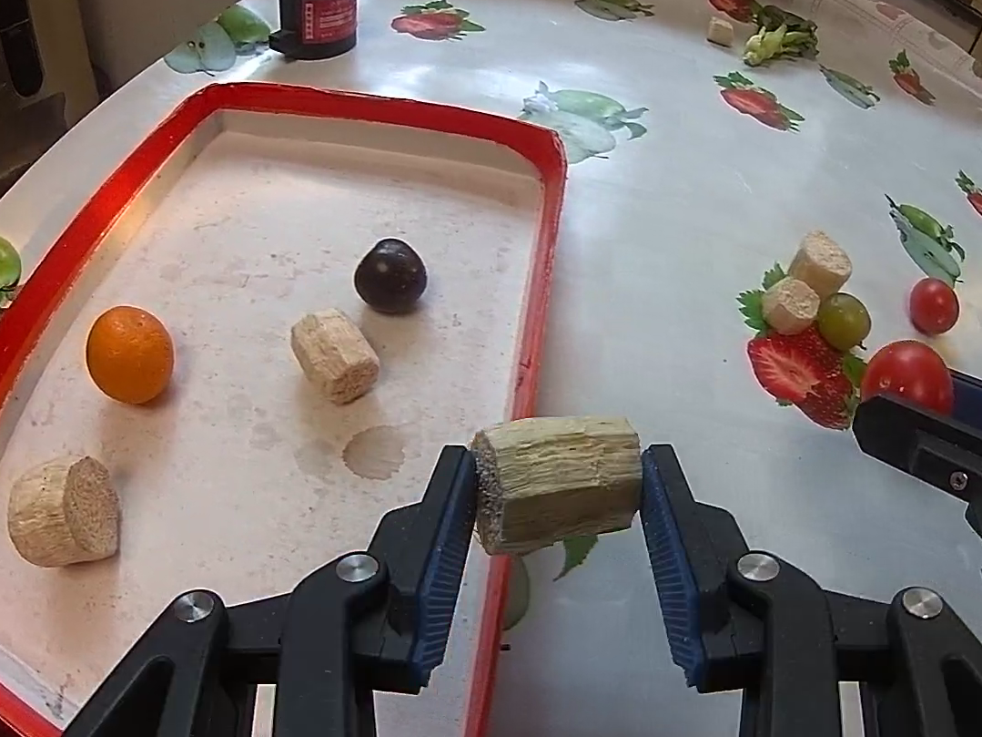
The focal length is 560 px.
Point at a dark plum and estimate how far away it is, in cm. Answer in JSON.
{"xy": [390, 275], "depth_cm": 19.9}
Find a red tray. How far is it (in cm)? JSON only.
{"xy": [557, 157], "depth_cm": 25.4}
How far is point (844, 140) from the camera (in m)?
0.41
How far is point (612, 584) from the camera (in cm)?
16.4
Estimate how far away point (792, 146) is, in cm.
37.3
